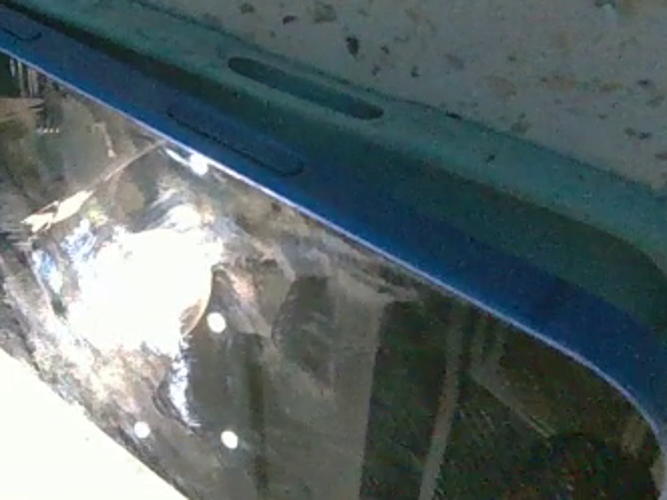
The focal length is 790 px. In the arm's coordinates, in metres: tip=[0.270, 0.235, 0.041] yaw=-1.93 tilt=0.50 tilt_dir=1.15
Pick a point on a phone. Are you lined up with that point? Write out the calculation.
Phone: at (258, 322)
Going straight down, the gripper lands at: (274, 409)
Error right in the image ≈ -0.002 m
Error up in the image ≈ 0.012 m
Image right, in the arm's axes = (cos(yaw), sin(yaw)) = (cos(-1.93), sin(-1.93)) = (-0.352, -0.936)
Image up, in the arm's axes = (-sin(yaw), cos(yaw)) = (0.936, -0.352)
Move = error right × image right + error up × image up = -0.002 × (-0.352, -0.936) + 0.012 × (0.936, -0.352) = (0.012, -0.002) m
Goal = tip + move = (0.270, 0.235) + (0.012, -0.002) = (0.282, 0.233) m
Distance to move = √(0.012² + (-0.002)²) = 0.012 m
Lined up (within 0.02 m)? 0.012 < 0.02, so yes
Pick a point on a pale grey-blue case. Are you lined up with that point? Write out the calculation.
Pale grey-blue case: at (459, 161)
Going straight down, the gripper lands at: (274, 409)
Error right in the image ≈ 0.015 m
Error up in the image ≈ 0.029 m
Image right, in the arm's axes = (cos(yaw), sin(yaw)) = (cos(-1.93), sin(-1.93)) = (-0.352, -0.936)
Image up, in the arm's axes = (-sin(yaw), cos(yaw)) = (0.936, -0.352)
Move = error right × image right + error up × image up = 0.015 × (-0.352, -0.936) + 0.029 × (0.936, -0.352) = (0.022, -0.024) m
Goal = tip + move = (0.270, 0.235) + (0.022, -0.024) = (0.292, 0.211) m
Distance to move = √(0.022² + (-0.024)²) = 0.033 m
Lined up (within 0.02 m)? 0.033 ≥ 0.02, so no
